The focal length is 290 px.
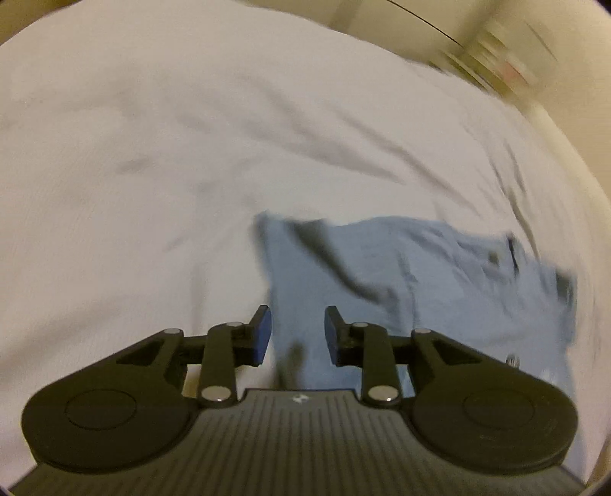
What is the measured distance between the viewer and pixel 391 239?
287 millimetres

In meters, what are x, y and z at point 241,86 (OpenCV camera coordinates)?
(-0.076, -0.198, 0.310)

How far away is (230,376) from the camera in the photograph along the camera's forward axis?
67 millimetres

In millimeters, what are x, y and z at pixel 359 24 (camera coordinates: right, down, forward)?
(368, -1404, 1383)

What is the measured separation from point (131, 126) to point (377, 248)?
28.2 cm

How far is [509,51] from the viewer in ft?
3.695

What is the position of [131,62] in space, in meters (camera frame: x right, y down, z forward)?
(-0.241, -0.257, 0.286)

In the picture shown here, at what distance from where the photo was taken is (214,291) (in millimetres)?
198

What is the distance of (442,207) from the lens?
0.373m

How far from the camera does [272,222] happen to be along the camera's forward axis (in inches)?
9.73

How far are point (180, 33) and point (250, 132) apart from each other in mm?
312

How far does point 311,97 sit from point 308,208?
192 mm

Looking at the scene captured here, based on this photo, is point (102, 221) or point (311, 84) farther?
point (311, 84)

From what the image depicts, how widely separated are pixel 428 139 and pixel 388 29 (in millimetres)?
1593

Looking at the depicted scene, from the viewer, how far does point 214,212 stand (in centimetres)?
23.1

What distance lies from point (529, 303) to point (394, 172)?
31.8 centimetres

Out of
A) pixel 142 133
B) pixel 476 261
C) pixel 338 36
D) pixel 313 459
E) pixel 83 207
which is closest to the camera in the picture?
pixel 313 459

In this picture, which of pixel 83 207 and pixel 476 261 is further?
pixel 476 261

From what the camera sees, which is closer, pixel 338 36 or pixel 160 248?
pixel 160 248

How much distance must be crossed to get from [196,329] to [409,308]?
188mm

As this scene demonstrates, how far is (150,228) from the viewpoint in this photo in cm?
20.1

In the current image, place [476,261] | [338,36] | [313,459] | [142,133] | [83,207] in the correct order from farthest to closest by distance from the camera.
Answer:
1. [338,36]
2. [476,261]
3. [142,133]
4. [83,207]
5. [313,459]

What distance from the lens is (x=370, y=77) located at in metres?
0.511
